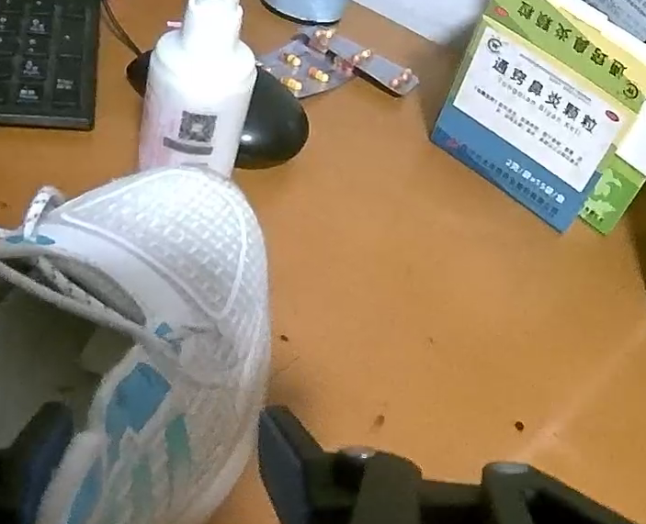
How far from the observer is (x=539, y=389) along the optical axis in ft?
1.016

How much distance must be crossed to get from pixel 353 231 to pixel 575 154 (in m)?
0.137

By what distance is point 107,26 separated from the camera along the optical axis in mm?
412

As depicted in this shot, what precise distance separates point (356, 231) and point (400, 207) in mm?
37

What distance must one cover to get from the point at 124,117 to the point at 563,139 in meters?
0.242

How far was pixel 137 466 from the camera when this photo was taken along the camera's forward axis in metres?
0.159

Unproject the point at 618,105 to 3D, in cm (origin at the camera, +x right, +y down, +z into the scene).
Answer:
(16.0, -8.0, 33.5)

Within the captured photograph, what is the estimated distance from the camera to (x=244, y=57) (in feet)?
0.893

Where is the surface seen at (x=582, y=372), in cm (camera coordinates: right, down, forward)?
(13.2, 5.4, 32.7)

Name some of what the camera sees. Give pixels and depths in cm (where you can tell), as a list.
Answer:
- white bottle (201, 96): 26.8 cm
- white mesh shoe (169, 252)
- mouse (275, 133): 34.3 cm
- brown desk (426, 307): 32.3 cm

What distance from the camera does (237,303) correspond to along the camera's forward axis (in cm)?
22.2

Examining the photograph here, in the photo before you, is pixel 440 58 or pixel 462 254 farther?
pixel 440 58

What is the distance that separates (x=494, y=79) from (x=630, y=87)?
8.0cm

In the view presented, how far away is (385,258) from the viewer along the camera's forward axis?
33.7cm

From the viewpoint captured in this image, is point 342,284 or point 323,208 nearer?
point 342,284

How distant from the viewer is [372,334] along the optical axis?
30.2 centimetres

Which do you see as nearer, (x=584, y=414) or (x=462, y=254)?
(x=584, y=414)

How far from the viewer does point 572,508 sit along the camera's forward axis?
0.268 feet
